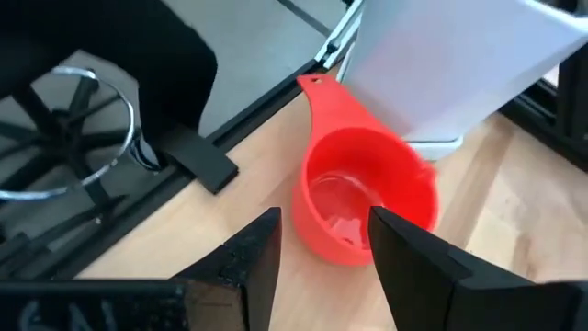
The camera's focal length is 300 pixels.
fingers to the red cup at (364,171) forward along the gripper's pointing direction = 4.3 inches
the red cup at (364,171) left-right relation to gripper = right
